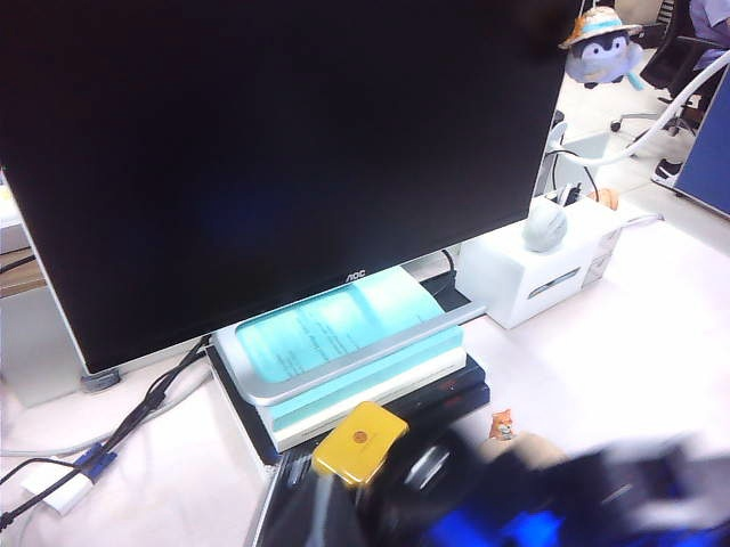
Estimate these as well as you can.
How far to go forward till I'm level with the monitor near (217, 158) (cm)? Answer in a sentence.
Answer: The monitor lies ahead of the gripper tips, along the gripper axis, by 33.0 cm.
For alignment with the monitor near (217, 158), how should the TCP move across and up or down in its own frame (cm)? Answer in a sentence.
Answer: To line the gripper up with the monitor near (217, 158) in its own frame, it should move 11.6 cm left and 3.7 cm down.
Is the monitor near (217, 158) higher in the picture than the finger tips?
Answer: Yes.
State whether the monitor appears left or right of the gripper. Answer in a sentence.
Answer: For alignment with the monitor, the direction of travel is left.
